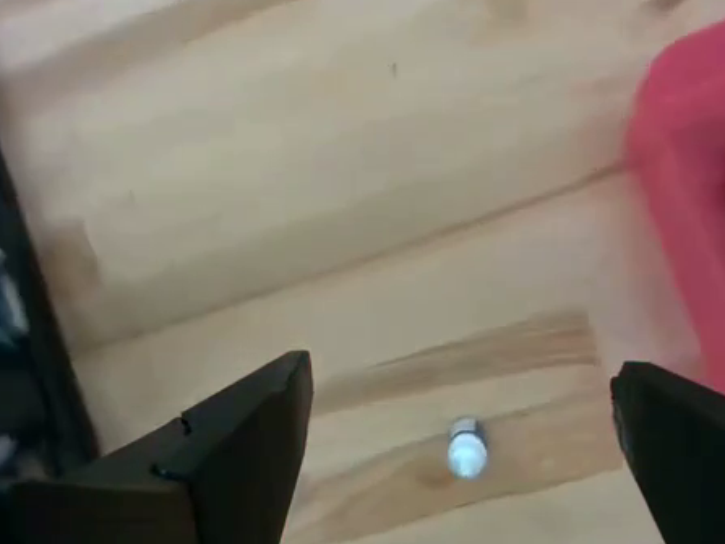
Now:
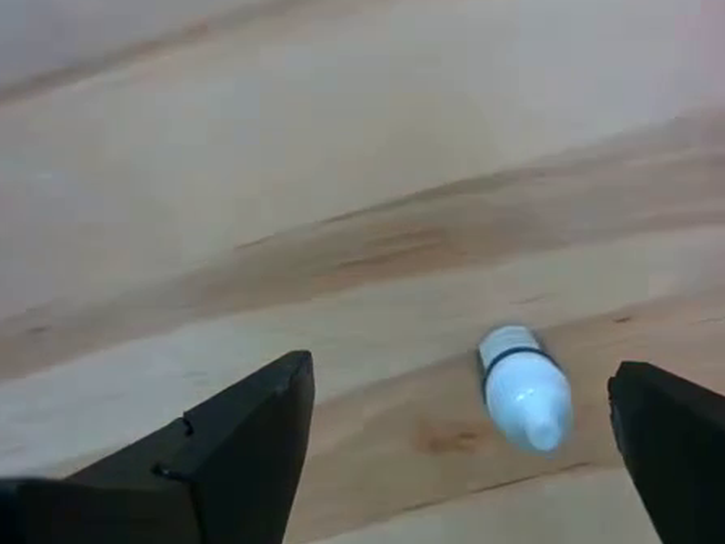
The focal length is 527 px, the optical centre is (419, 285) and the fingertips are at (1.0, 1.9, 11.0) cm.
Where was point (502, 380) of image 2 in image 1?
[455, 448]
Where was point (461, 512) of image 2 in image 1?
[443, 520]
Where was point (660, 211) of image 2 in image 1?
[539, 359]
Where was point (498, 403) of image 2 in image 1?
[454, 460]
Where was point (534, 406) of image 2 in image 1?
[470, 462]
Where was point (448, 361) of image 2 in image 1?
[435, 436]
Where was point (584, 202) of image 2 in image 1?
[501, 355]
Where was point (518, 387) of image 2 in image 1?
[462, 452]
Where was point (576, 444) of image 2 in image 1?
[499, 481]
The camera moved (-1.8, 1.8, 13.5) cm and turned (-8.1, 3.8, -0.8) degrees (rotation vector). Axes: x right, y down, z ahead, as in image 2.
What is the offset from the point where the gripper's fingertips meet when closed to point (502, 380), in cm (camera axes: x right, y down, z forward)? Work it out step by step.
Same point in image 1: (455, 448)
Lens distortion: small
With the camera's turn undone = (455, 448) rotated by (8.1, -3.8, 0.8) degrees = (418, 369)
Parallax in x = 418 - 502 = -84 px
Pixels from centre = 418 - 419 = -1 px
Depth = (focal length * move right - pixels from centre * move ahead) / parallax = (527 * (-1.8) - (-1) * 13.5) / (-84) = (-948.6 - (-13.5)) / (-84) = -935.1 / (-84) = 11.1 cm
Right of the camera = (x - centre x) * depth / focal length = (502 - 419) * 11.1 / 527 = 1.7 cm
Down from the camera = (y - centre y) * depth / focal length = (380 - 285) * 11.1 / 527 = 2.0 cm
From the fingertips = (right, down, depth) - fingertips = (1.7, 2.0, 11.1) - (1.0, 1.9, 11.0) = (0.7, 0.1, 0.1) cm
Is that point where the fingertips would close? yes
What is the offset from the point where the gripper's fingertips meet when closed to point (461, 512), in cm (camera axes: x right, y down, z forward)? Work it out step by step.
Same point in image 1: (443, 520)
Lens distortion: small
With the camera's turn undone = (443, 520) rotated by (8.1, -3.8, 0.8) degrees = (405, 435)
Parallax in y = 435 - 512 = -77 px
Pixels from centre = 435 - 285 = 150 px
Depth = (focal length * move down - pixels from centre * move ahead) / parallax = (527 * 1.8 - 150 * 13.5) / (-77) = (948.6 - 2025) / (-77) = -1076.4 / (-77) = 14.0 cm
Right of the camera = (x - centre x) * depth / focal length = (461 - 419) * 14.0 / 527 = 1.1 cm
Down from the camera = (y - centre y) * depth / focal length = (512 - 285) * 14.0 / 527 = 6.0 cm
From the fingertips = (right, down, depth) - fingertips = (1.1, 6.0, 14.0) - (1.0, 1.9, 11.0) = (0.1, 4.1, 3.0) cm
Is that point where the fingertips would close? no
